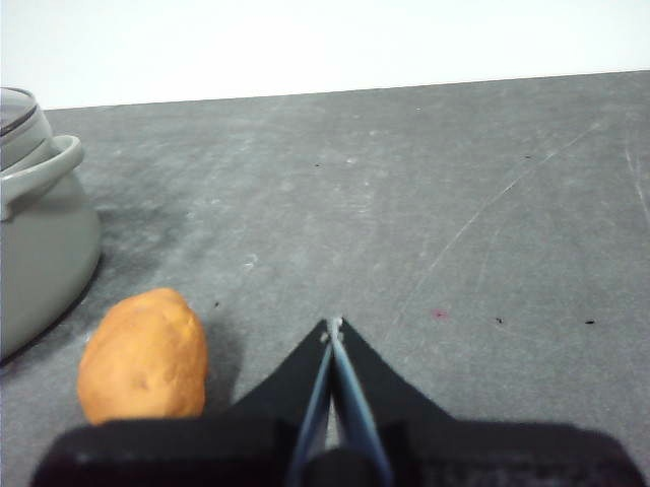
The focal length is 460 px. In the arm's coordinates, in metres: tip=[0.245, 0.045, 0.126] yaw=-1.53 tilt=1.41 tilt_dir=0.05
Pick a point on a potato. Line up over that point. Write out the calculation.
Potato: at (144, 354)
Going straight down, the gripper lands: below the image
Offset right in the image ≈ -0.097 m
Offset up in the image ≈ 0.065 m
Image right, in the arm's axes = (cos(yaw), sin(yaw)) = (cos(-1.53), sin(-1.53)) = (0.041, -0.999)
Image up, in the arm's axes = (-sin(yaw), cos(yaw)) = (0.999, 0.041)
Move = offset right × image right + offset up × image up = -0.097 × (0.041, -0.999) + 0.065 × (0.999, 0.041) = (0.061, 0.100) m
New position = tip + move = (0.245, 0.045) + (0.061, 0.100) = (0.306, 0.145) m
Length of the move = √(0.061² + 0.100²) = 0.117 m
Lined up to begin with (within 0.02 m)? 0.117 ≥ 0.02, so no
